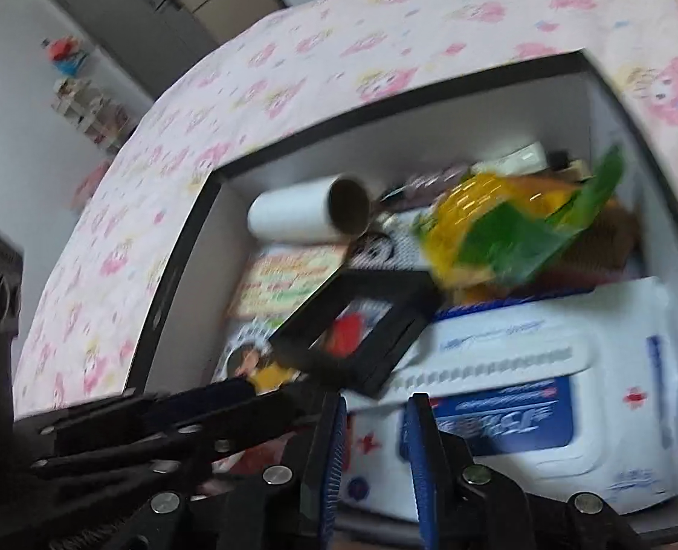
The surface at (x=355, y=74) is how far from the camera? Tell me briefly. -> Depth: 466 millimeters.
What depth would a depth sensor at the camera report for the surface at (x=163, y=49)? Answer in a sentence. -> I'd estimate 2185 millimeters.
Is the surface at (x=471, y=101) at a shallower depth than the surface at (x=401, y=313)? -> No
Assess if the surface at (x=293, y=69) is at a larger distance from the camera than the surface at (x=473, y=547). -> Yes
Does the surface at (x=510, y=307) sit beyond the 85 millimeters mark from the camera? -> Yes
